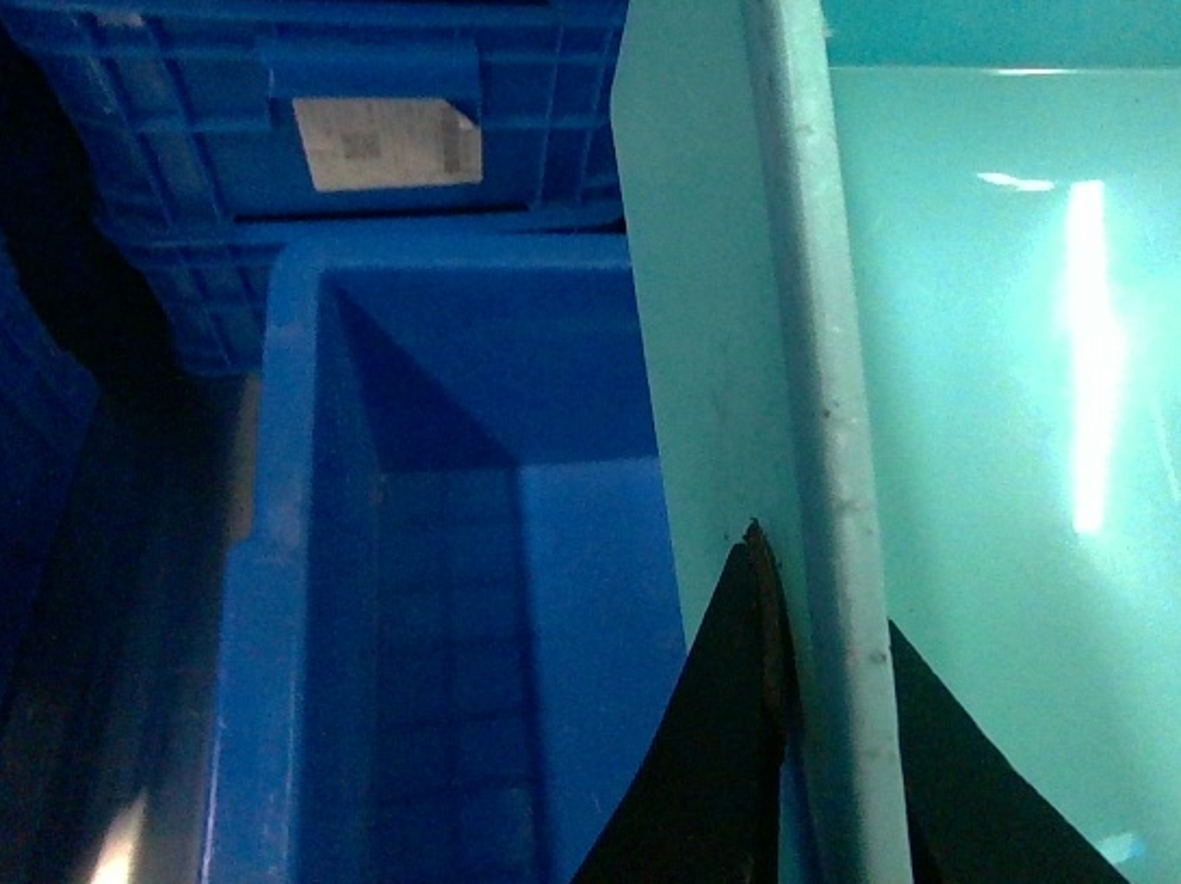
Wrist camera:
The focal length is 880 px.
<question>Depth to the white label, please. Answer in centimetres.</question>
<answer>48.2 cm</answer>
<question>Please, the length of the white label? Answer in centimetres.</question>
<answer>9.3 cm</answer>
